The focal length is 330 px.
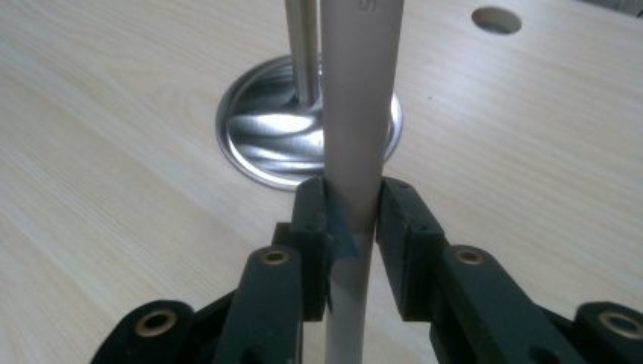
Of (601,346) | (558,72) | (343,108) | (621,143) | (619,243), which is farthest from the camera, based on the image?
(558,72)

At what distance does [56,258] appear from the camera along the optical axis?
0.201 m

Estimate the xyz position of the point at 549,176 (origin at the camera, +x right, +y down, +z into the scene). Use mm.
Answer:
(167, -4, 239)

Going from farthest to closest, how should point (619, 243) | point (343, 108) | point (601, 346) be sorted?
1. point (619, 243)
2. point (343, 108)
3. point (601, 346)

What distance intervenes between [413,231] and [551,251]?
18.9 cm

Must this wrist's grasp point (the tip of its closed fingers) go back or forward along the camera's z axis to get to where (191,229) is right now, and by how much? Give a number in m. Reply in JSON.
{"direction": "forward", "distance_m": 0.100}

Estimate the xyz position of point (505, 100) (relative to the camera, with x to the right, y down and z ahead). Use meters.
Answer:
(0.156, -0.068, 0.276)

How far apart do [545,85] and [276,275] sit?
319mm

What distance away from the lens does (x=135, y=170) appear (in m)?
0.234

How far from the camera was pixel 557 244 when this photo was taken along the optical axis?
0.212m

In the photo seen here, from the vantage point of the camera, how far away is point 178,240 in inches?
8.21

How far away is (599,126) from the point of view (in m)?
0.263

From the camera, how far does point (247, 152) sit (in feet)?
0.780

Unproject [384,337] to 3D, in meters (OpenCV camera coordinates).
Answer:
(0.035, 0.087, 0.183)

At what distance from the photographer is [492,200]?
228 mm

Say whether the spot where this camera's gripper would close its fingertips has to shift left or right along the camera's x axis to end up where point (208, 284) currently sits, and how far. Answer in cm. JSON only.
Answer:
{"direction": "left", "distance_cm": 7.6}

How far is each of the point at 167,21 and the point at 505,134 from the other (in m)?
0.323

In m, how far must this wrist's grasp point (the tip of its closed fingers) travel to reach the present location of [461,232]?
0.135

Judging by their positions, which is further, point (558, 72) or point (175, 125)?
point (558, 72)

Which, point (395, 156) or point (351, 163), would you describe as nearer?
point (351, 163)

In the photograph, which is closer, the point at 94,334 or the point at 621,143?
the point at 94,334

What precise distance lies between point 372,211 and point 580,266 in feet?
0.619

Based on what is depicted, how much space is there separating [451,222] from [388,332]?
0.272 feet

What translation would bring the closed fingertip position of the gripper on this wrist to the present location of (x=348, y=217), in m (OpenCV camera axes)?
(-0.001, 0.004, -0.014)

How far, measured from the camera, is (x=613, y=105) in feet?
0.900

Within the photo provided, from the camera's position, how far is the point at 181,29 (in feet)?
1.027

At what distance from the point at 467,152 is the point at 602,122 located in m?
0.122
